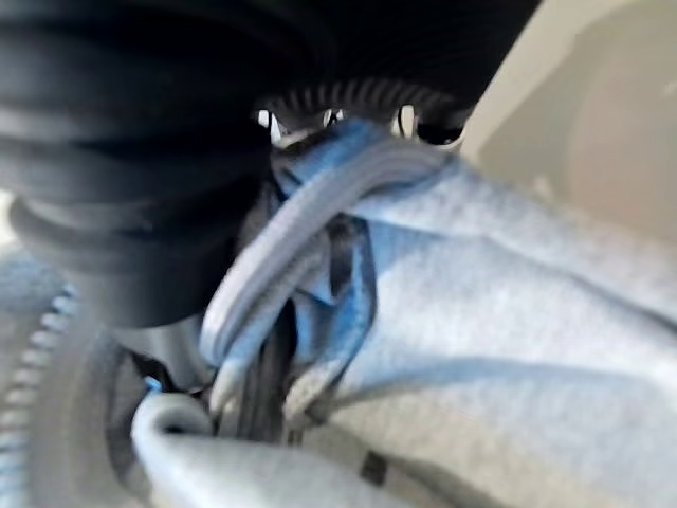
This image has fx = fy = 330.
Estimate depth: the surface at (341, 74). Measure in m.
0.069
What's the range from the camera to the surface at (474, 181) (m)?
0.088
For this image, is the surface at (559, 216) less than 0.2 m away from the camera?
yep
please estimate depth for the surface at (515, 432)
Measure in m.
0.092
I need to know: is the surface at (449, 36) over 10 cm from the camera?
nope
